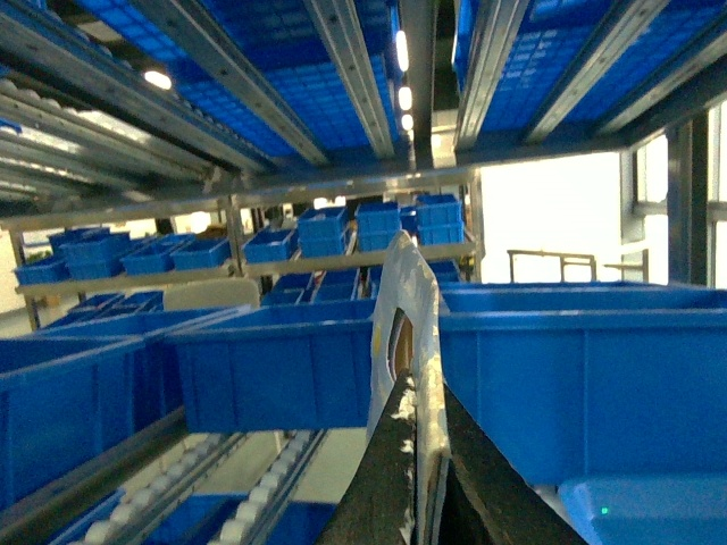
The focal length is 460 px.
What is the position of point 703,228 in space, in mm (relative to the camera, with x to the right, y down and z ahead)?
(626, -104, 866)

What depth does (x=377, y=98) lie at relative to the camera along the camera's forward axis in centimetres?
69.3

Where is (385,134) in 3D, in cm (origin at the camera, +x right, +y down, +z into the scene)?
(2.1, -27.8, 85.4)

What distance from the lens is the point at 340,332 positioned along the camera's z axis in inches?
27.83

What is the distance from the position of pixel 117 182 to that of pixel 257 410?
0.65m

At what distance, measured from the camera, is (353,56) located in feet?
1.77

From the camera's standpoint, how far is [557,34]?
579mm

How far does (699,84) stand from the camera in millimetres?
725

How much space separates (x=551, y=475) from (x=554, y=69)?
0.57 metres

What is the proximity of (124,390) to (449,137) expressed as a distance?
0.79 meters

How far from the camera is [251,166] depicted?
0.99m

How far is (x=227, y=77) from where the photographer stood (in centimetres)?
56.9

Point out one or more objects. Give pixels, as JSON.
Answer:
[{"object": "bag", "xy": [409, 329]}]

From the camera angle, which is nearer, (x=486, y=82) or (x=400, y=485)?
(x=400, y=485)

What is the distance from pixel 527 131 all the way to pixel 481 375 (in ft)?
2.16

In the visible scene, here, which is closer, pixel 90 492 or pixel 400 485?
pixel 400 485

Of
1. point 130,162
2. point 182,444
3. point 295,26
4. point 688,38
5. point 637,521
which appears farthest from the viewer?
point 130,162

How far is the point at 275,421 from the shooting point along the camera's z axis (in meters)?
0.73
